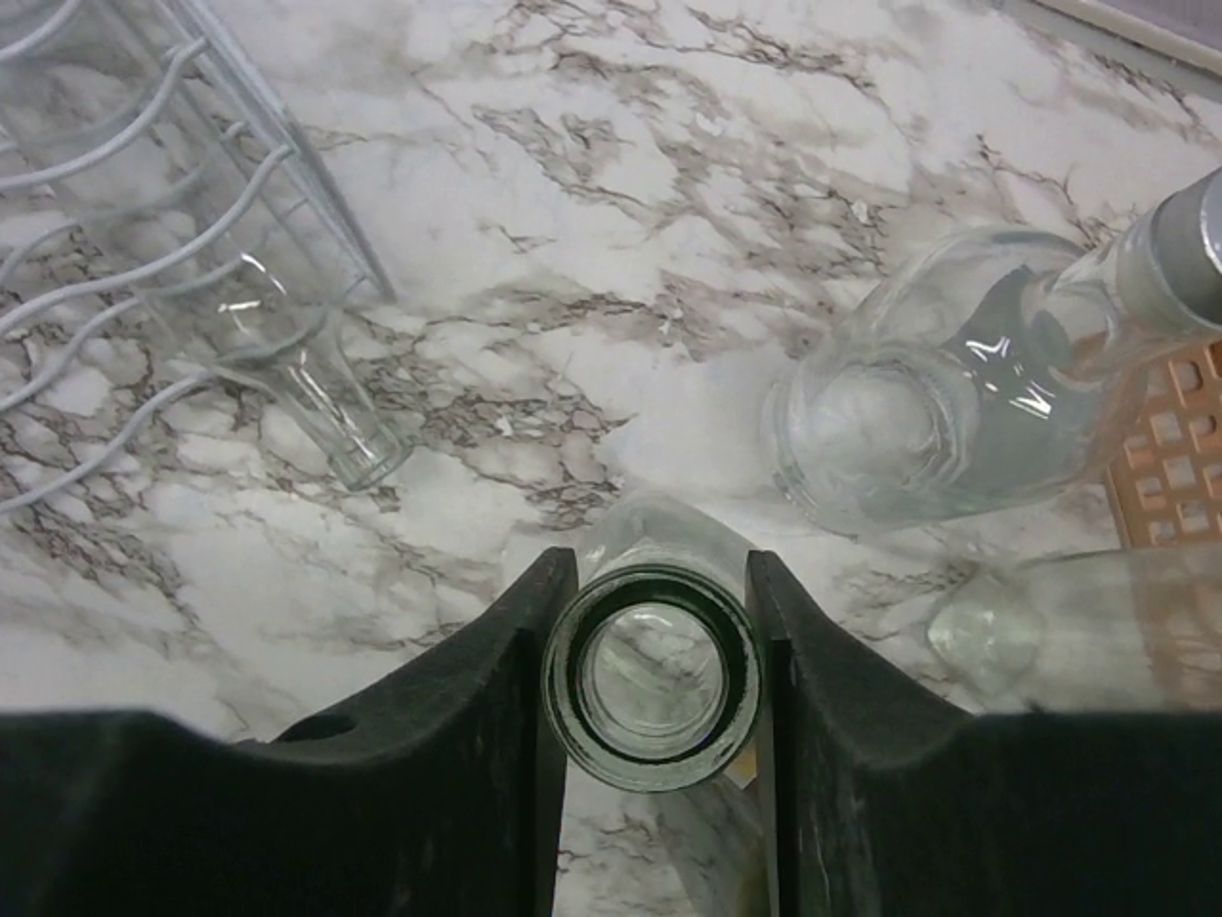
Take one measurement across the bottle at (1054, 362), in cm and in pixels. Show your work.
Physical size ≈ 8.2 cm
Opposite edges: (1019, 228), (1084, 474)
Size in the image = sqrt((1084 - 1019)^2 + (474 - 228)^2) = 254 px
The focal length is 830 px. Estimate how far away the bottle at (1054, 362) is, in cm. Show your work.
Distance = focal length * physical size / size in the image = 830 * 8.2 / 254 = 26.8 cm
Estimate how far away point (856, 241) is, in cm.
41.1
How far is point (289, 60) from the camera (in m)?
0.375
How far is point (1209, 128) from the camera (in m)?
0.463
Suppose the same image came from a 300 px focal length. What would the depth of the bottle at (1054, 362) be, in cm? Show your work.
Distance = focal length * physical size / size in the image = 300 * 8.2 / 254 = 9.7 cm
